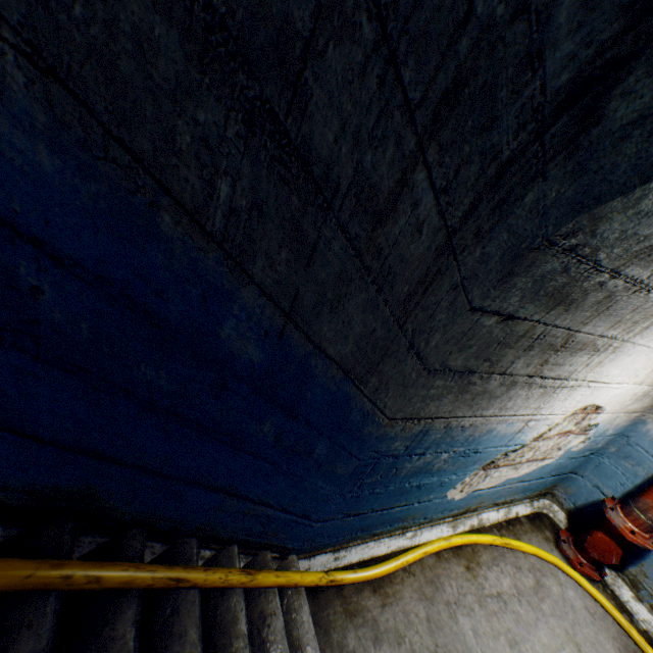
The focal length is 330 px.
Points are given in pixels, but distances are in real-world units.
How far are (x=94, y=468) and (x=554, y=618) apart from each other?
3805 millimetres

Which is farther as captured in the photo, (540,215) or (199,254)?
(540,215)

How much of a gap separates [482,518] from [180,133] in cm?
395

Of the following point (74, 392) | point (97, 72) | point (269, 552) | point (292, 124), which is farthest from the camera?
point (269, 552)

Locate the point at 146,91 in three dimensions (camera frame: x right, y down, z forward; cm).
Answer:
(-33, -43, 60)

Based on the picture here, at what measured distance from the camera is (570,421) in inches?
100

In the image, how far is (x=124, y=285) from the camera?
790 millimetres

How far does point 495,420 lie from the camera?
80.2 inches

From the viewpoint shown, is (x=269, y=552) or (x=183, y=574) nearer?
(x=183, y=574)

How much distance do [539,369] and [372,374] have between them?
111 centimetres

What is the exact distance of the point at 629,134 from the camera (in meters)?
0.77

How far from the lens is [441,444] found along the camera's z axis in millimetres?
1976

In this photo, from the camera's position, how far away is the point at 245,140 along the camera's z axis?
2.28ft

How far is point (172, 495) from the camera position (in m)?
1.37

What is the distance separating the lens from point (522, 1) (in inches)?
24.8

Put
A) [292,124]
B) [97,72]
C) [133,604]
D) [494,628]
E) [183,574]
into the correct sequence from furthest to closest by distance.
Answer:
1. [494,628]
2. [183,574]
3. [133,604]
4. [292,124]
5. [97,72]

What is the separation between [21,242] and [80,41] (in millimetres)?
392

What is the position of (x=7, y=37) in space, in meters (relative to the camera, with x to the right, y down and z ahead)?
(-0.49, -0.45, 0.51)

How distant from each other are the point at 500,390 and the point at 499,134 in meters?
1.40

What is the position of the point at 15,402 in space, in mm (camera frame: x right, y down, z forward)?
(-835, 204, 878)

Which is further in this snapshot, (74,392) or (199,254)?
(74,392)

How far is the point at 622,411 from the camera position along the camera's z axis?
2857 millimetres

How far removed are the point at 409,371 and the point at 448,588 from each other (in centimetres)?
240
